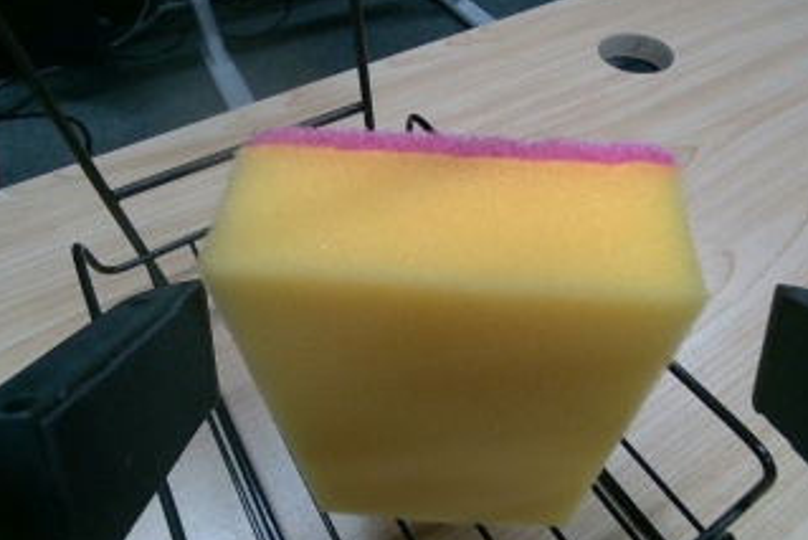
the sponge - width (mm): 65
